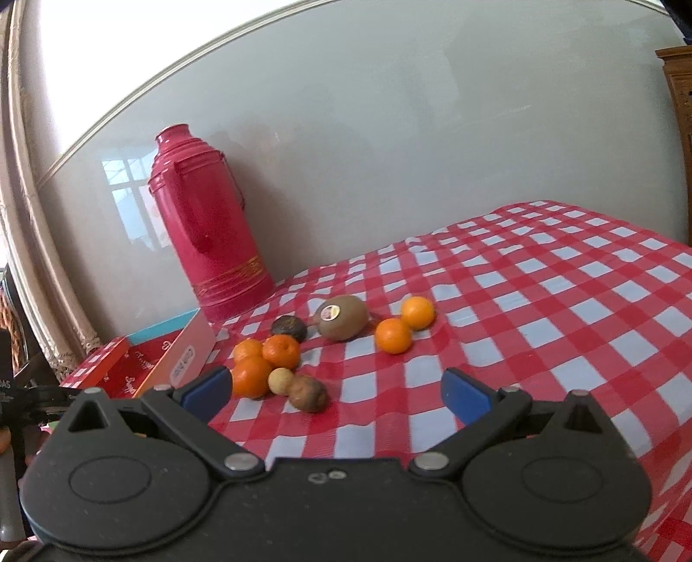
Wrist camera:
* **depth order the surface at <249, 155> vs the surface at <477, 357> - farther:** The surface at <249, 155>.
* **measured depth of the surface at <413, 372>:** 9.7 inches.
* **farther object (the surface at <598, 263> | the surface at <291, 151>):** The surface at <291, 151>.
